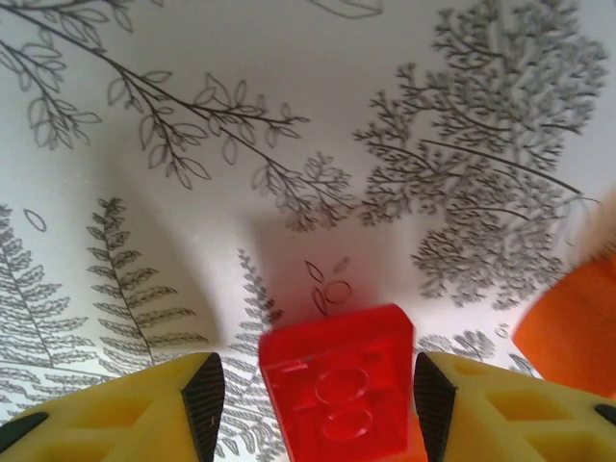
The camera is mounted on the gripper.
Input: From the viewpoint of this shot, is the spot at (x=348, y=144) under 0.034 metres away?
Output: nope
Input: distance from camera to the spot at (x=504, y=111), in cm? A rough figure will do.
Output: Approximately 8 centimetres.
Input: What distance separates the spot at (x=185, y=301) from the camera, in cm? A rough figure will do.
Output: 9 centimetres.
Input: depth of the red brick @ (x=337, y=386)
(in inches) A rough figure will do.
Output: I'd estimate 3 inches.
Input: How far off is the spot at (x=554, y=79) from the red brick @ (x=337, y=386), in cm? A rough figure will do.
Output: It comes to 8 centimetres.
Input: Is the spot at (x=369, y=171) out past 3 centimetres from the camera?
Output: yep
